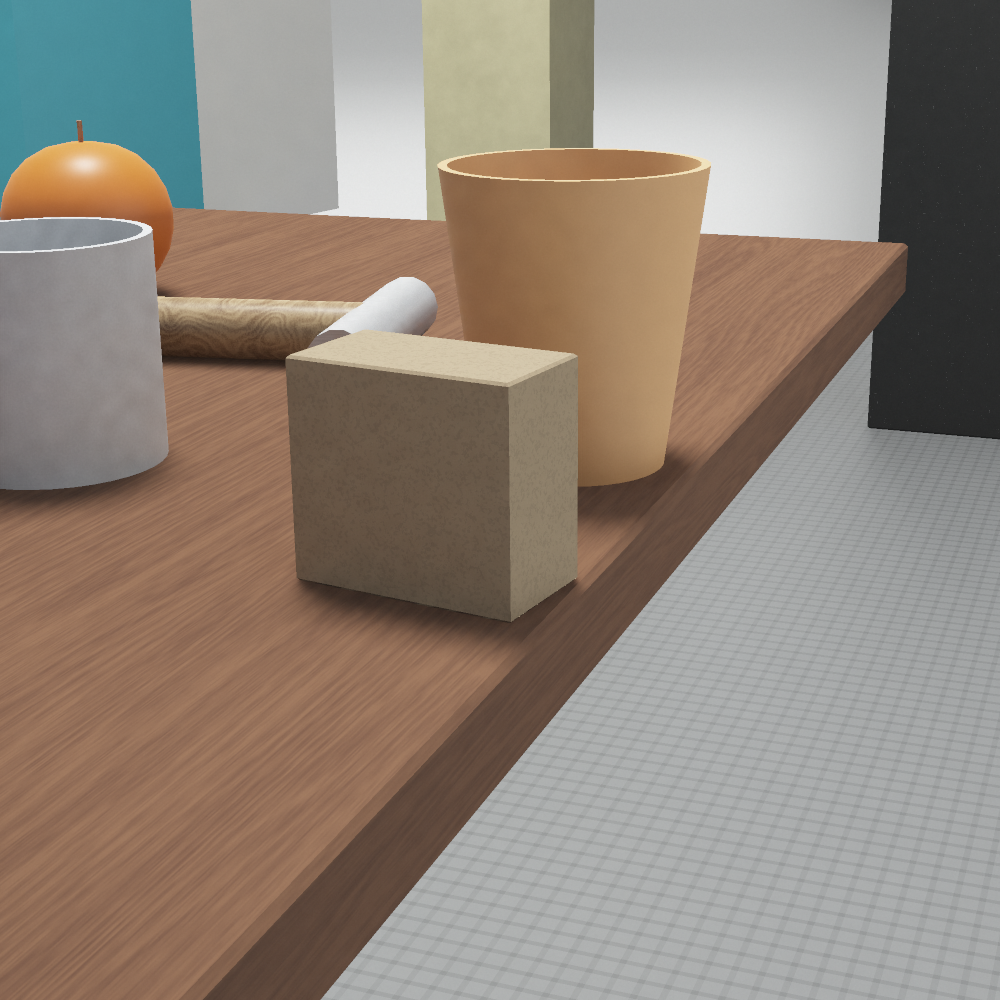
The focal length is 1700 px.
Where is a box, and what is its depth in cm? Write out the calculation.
Position in the image: (435, 470)
Opposite edges: (291, 476), (577, 476)
Size in the image = 577 - 291 = 286 px
Physical size ≈ 7.6 cm
Depth = focal length · physical size / size in the image = 1700 · 7.6 / 286 = 45.2 cm
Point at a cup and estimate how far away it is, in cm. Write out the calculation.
Position in the image: (584, 279)
Opposite edges: (461, 317), (686, 317)
Size in the image = 686 - 461 = 225 px
Physical size ≈ 7.1 cm
Depth = focal length · physical size / size in the image = 1700 · 7.1 / 225 = 53.6 cm
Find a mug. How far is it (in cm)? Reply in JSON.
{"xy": [78, 353], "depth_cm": 53.6}
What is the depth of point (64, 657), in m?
0.415
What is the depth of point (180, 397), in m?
0.656
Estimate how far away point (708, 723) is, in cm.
204.6
